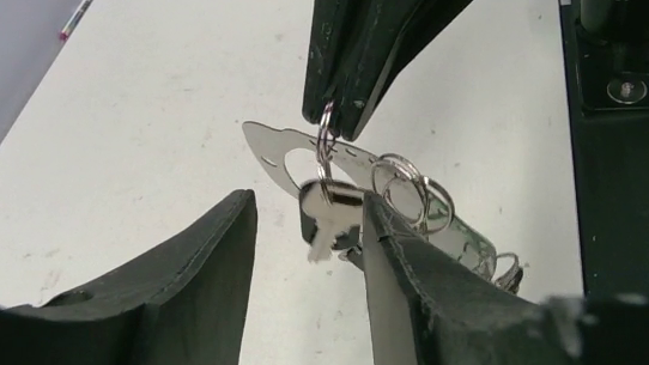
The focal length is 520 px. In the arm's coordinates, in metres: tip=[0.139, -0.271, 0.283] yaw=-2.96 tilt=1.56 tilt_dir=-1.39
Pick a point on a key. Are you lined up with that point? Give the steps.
Key: at (337, 211)
Spot straight below the gripper: (336, 247)
Gap right in the image ≈ 0.002 m
Gap up in the image ≈ 0.010 m
Image right, in the arm's axes = (cos(yaw), sin(yaw)) = (cos(-2.96), sin(-2.96)) = (-0.984, -0.181)
Image up, in the arm's axes = (-sin(yaw), cos(yaw)) = (0.181, -0.984)
Move = gap right × image right + gap up × image up = 0.002 × (-0.984, -0.181) + 0.010 × (0.181, -0.984) = (0.000, -0.010) m
Target = tip + move = (0.139, -0.271) + (0.000, -0.010) = (0.139, -0.281) m
Length of the move = √(0.000² + (-0.010)²) = 0.010 m
Lined up (within 0.02 m)? 0.010 < 0.02, so yes
